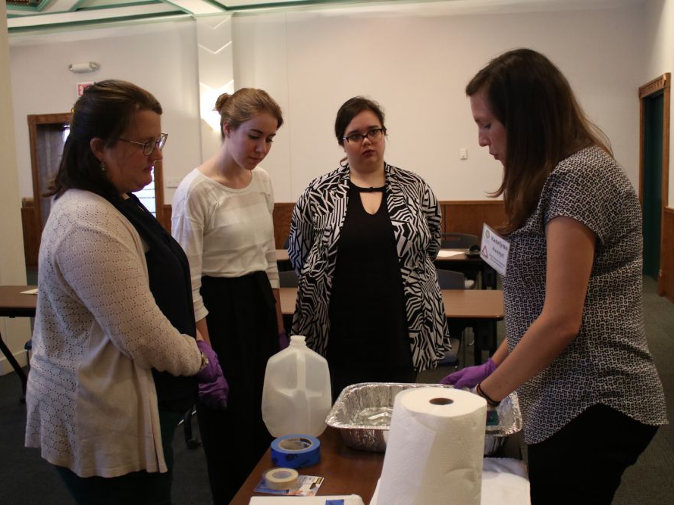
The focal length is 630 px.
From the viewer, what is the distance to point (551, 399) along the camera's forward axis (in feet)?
3.74

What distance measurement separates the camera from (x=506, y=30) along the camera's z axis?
22.5ft

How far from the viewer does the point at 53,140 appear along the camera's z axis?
849 centimetres

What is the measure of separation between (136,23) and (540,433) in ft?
25.2

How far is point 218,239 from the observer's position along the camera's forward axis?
1.94m

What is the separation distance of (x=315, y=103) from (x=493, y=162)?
2139 millimetres

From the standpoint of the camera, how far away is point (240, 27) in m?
7.36

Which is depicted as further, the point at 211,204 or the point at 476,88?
the point at 211,204

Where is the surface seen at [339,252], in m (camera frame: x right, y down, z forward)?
(0.01, 0.00, 2.12)

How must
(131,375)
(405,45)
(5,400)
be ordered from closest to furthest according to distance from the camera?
(131,375) < (5,400) < (405,45)

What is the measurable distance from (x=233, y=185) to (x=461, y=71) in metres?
5.53

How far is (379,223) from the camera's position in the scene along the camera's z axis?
2123 mm

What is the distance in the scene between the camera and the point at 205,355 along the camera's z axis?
144cm

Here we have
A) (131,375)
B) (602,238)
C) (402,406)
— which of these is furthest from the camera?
(131,375)

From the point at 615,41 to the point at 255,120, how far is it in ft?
19.5

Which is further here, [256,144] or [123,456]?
[256,144]

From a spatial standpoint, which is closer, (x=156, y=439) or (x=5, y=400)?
(x=156, y=439)

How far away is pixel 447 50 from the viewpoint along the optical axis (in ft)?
22.9

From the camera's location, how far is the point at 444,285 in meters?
3.38

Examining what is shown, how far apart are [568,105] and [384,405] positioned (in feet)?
2.68

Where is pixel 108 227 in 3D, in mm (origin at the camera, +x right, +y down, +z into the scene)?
(-428, -47, 1195)

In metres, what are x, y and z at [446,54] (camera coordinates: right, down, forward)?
(1.21, -2.18, 6.98)

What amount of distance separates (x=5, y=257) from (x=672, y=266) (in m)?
5.47
